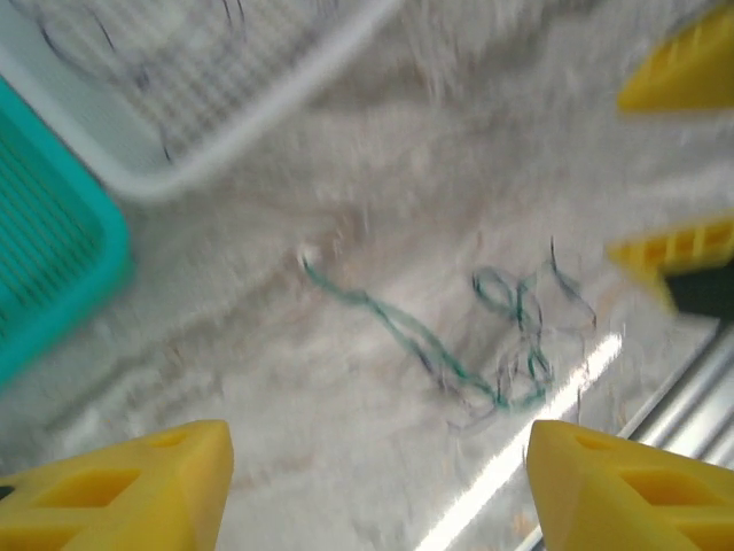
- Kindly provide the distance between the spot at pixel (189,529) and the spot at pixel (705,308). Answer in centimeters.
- 19.9 cm
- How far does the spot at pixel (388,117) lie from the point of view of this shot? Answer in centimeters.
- 41.0 cm
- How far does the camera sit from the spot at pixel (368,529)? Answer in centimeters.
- 35.0 cm
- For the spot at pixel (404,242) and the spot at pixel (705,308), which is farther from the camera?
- The spot at pixel (404,242)
